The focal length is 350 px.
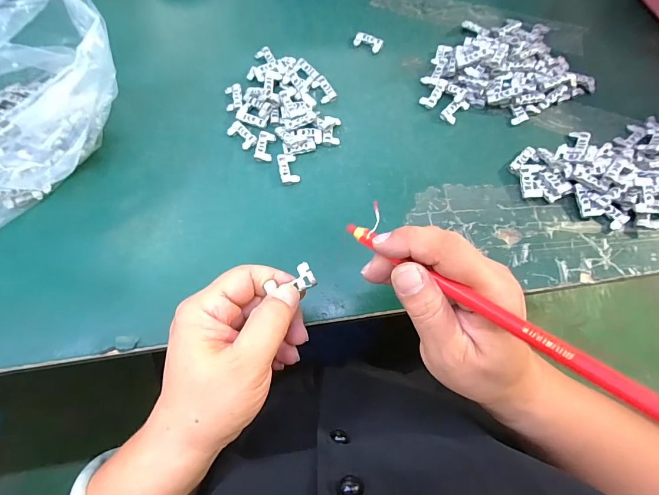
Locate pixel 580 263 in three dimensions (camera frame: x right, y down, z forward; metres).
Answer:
(0.207, 0.013, 0.290)

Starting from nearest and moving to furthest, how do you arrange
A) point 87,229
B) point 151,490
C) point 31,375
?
point 151,490, point 87,229, point 31,375

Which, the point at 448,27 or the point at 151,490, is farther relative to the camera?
the point at 448,27

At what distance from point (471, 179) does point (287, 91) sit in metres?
0.196

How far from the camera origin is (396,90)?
0.354 m

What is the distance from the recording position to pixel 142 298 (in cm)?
28.9

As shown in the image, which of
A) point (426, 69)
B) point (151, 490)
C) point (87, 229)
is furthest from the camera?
point (426, 69)

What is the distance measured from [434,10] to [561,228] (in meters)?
0.277

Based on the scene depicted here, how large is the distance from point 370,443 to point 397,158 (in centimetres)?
23.4

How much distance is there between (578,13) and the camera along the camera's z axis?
0.390 metres

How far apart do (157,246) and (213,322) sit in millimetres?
146

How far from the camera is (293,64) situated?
36.2 centimetres

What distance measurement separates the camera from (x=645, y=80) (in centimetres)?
35.7

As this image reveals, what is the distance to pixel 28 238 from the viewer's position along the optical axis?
306 millimetres

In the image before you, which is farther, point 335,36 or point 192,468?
point 335,36

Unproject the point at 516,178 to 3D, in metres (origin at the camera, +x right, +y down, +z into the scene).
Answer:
(0.168, -0.062, 0.315)

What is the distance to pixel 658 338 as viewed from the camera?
946 millimetres

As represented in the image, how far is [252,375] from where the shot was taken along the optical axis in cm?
18.0

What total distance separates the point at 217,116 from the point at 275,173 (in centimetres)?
9.0

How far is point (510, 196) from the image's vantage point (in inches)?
12.27

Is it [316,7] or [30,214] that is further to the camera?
[316,7]

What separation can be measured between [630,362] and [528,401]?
103.1 centimetres

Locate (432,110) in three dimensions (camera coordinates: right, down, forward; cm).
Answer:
(10.0, -13.4, 34.3)
